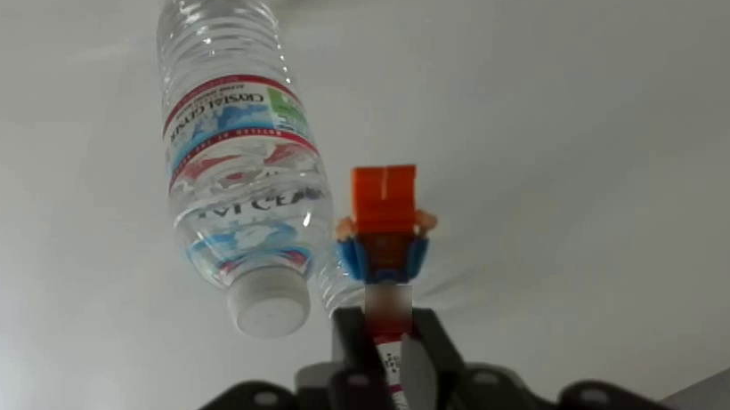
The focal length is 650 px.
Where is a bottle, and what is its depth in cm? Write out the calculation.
Location: (246, 147)
Edges: (168, 177), (310, 131)
Span in the image = √((310 - 168)² + (177 - 131)²) = 149 px
Actual span ≈ 5.8 cm
Depth = focal length · actual span / span in the image = 650 · 5.8 / 149 = 25.3 cm
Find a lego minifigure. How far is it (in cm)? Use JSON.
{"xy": [384, 219], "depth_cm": 16.3}
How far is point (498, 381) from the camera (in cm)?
12.7
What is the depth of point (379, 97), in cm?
39.8
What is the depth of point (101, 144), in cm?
39.7
